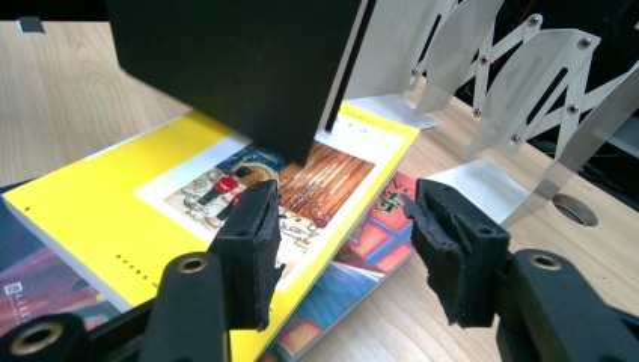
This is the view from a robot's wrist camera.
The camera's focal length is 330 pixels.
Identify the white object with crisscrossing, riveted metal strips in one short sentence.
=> It is an expandable book rack.
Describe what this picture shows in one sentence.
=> A robot gripper with black fingers reaches toward a small pile of colorful books on a wooden surface, with a dark flat object held above them and a white expandable rack to the right.
Which one is more in the foreground, the yellow book at pixel column 113, row 211 or the white accordion book rack at pixel column 514, row 83? Tell me briefly.
=> Going with the yellow book.
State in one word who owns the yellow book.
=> Unknown
